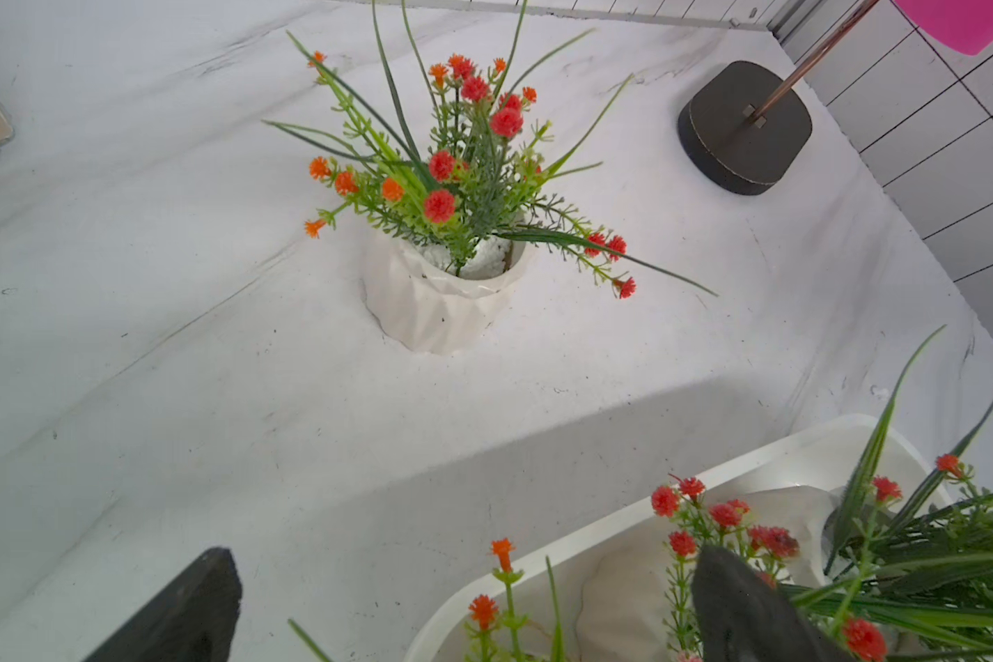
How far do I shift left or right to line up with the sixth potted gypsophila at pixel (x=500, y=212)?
right 1.7 centimeters
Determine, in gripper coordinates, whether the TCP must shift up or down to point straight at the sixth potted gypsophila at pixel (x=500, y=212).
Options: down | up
up
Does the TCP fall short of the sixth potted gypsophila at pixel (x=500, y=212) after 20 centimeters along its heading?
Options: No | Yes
No
